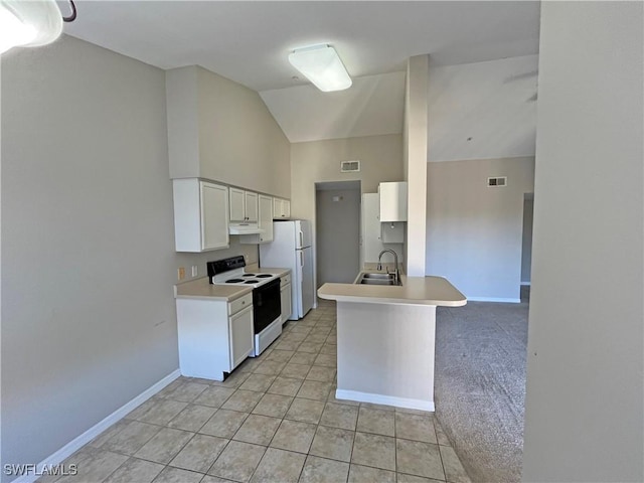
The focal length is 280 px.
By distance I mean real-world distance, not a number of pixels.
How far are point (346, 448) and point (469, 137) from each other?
4.98 meters

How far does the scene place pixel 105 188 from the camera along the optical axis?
220 centimetres

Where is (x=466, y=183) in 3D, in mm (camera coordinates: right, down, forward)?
(2881, -1155, 5512)

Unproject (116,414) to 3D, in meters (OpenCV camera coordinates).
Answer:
(-1.69, 1.42, 2.27)

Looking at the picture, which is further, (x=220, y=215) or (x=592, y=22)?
(x=220, y=215)

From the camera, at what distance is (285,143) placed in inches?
191

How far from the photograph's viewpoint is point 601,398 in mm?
496

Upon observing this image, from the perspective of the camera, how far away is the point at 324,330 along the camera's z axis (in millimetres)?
4148

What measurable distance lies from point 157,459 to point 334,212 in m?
5.11

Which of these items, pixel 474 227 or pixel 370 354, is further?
pixel 474 227

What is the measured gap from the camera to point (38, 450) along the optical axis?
1787mm

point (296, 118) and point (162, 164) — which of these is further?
point (296, 118)

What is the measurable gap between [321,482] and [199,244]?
2.22 meters

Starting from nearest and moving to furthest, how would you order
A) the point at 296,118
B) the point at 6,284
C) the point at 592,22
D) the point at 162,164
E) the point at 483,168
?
the point at 592,22
the point at 6,284
the point at 162,164
the point at 296,118
the point at 483,168

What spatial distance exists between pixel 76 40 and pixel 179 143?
0.96 m

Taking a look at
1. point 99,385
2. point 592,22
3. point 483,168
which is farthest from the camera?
point 483,168

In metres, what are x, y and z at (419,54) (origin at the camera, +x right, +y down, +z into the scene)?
(0.93, -1.80, 2.66)

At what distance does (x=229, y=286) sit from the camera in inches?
125

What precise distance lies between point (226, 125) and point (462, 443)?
3683mm

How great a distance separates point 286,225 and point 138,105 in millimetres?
2442

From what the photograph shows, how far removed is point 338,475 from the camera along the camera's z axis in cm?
175

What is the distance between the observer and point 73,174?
200 cm

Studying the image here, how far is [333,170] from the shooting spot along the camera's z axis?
4.92m
